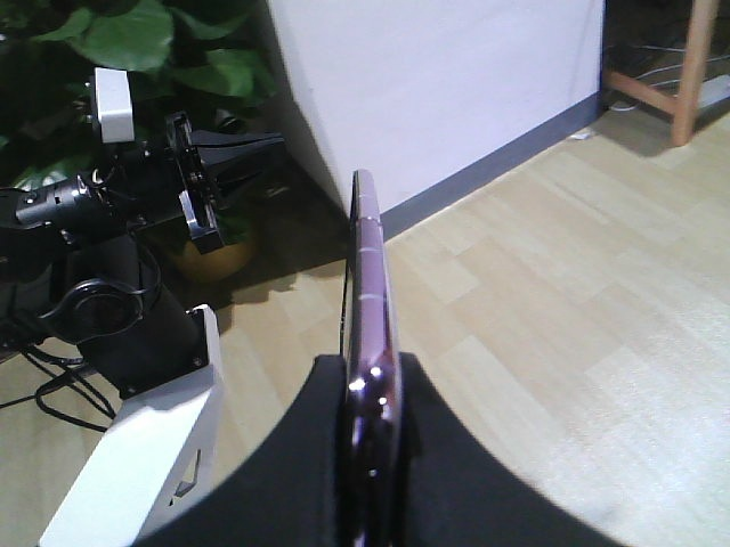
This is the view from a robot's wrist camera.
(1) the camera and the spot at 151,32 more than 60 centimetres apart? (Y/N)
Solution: Y
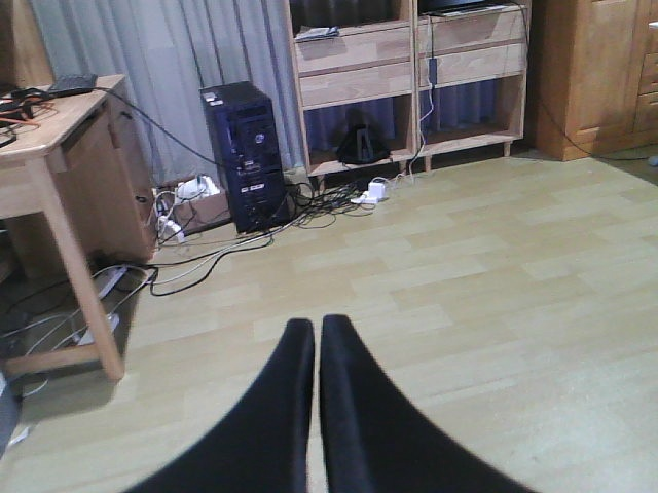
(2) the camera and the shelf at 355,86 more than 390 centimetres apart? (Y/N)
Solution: N
